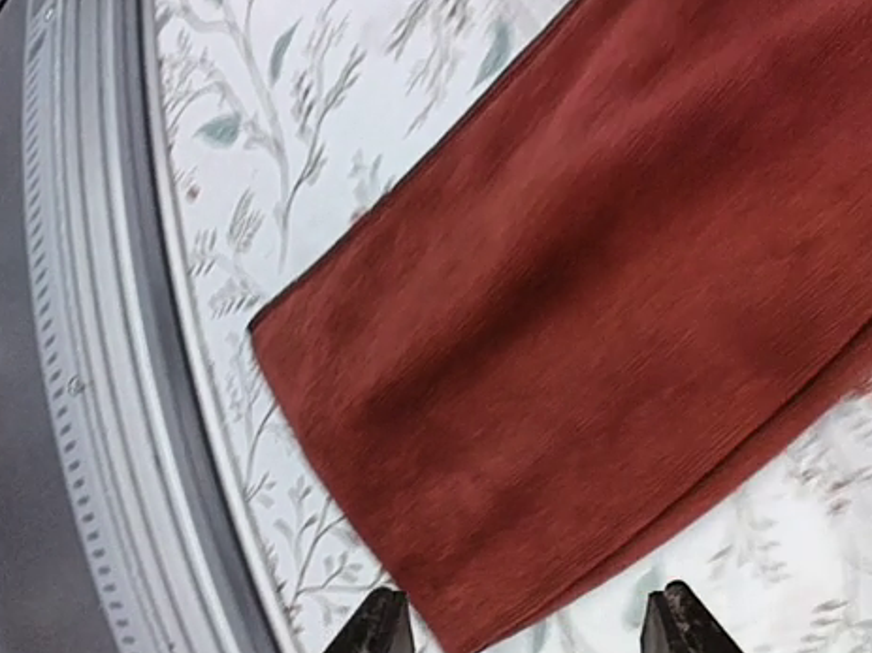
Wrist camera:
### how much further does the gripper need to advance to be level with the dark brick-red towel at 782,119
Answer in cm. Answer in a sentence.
Measured along the approach axis, the fingertips are short of the dark brick-red towel at 782,119 by 9.5 centimeters.

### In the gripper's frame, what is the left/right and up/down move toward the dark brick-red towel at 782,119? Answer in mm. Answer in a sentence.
It's 67 millimeters to the right and 61 millimeters up in the gripper's frame.

